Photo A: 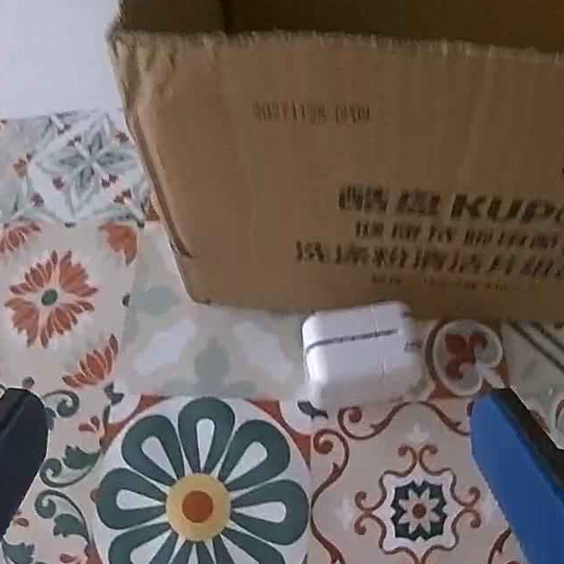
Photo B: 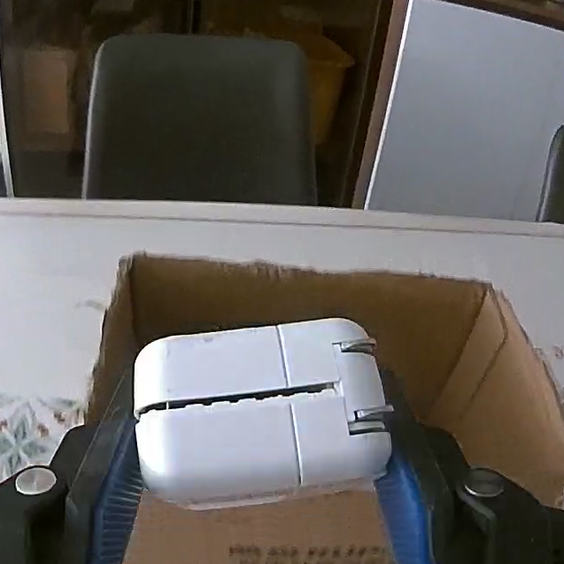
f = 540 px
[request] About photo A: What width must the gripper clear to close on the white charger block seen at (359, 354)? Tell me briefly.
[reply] About 4 cm.
